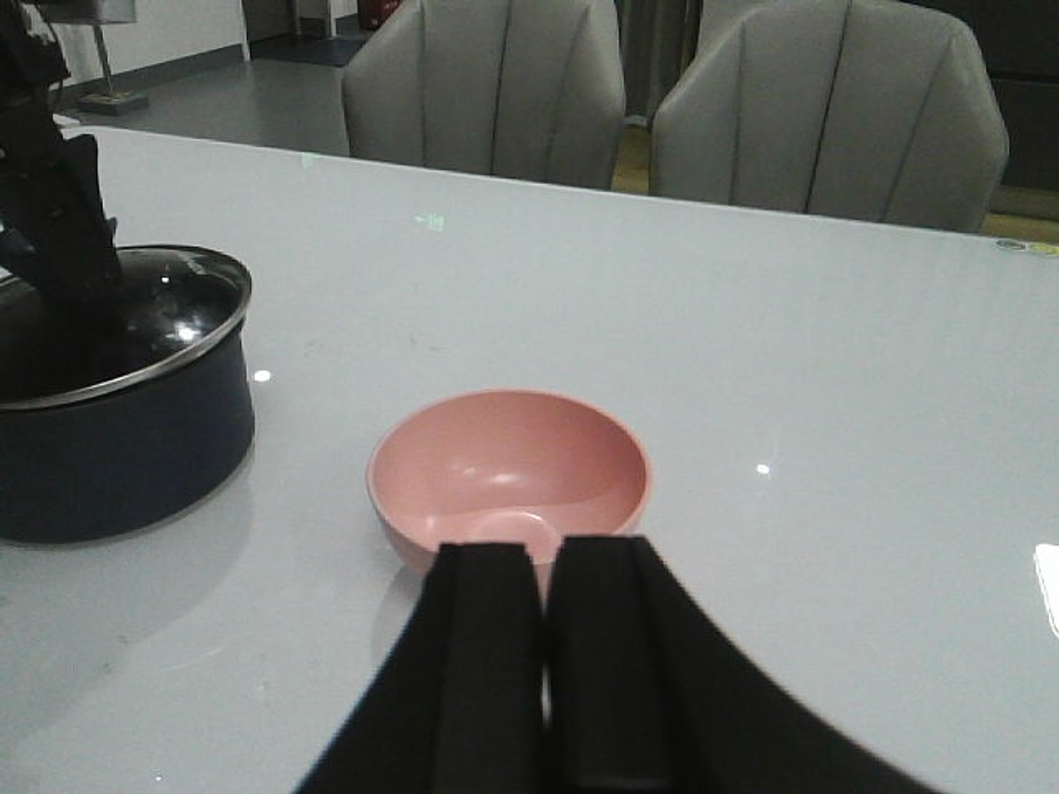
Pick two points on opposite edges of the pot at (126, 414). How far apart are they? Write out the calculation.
Physical size ≈ 16.0 cm
Edge pixels: (127, 248), (127, 530)
Size in pixels = 530 − 248 = 282 px
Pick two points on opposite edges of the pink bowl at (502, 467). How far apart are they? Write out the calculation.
Physical size ≈ 13.1 cm
Edge pixels: (368, 483), (649, 483)
Size in pixels = 649 − 368 = 281 px
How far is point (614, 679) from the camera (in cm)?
8.1
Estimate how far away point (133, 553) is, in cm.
41.6
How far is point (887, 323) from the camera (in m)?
0.645
